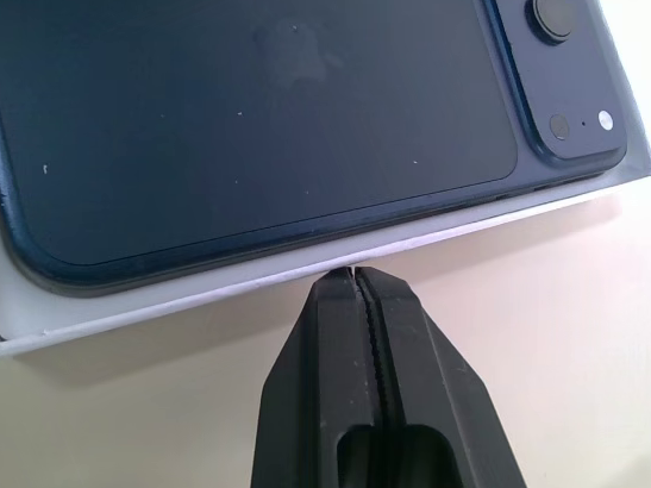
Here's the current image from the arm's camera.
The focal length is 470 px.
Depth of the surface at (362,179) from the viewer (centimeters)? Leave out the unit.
10.5

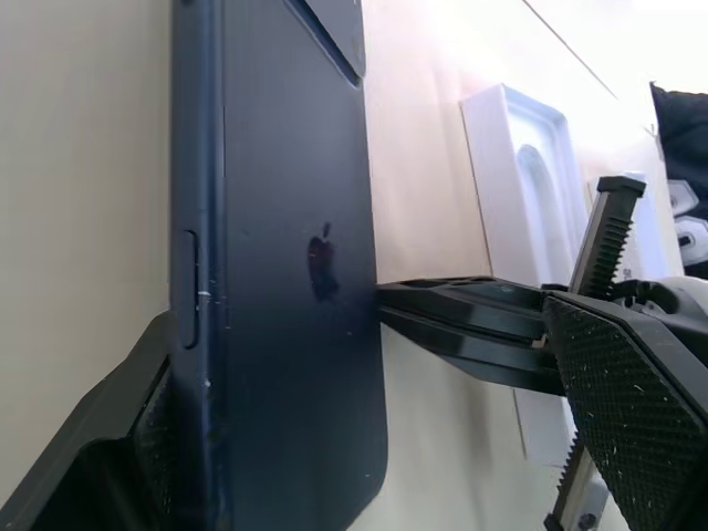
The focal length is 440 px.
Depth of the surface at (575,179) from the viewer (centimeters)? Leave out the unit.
27.4

